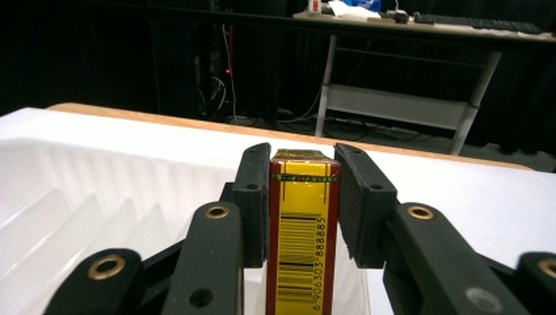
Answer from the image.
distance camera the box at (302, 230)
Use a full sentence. The camera sees the box at (302, 230) at a depth of 90 mm.
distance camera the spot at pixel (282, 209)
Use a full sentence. The camera sees the spot at pixel (282, 209) at a depth of 89 mm.
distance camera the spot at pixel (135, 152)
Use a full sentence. The camera sees the spot at pixel (135, 152) at a depth of 354 mm.
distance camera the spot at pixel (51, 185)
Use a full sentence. The camera sees the spot at pixel (51, 185) at a depth of 194 mm.
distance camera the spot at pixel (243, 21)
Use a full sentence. The camera sees the spot at pixel (243, 21) at a depth of 1045 mm.
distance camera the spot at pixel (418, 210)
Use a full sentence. The camera sees the spot at pixel (418, 210) at a depth of 72 mm.
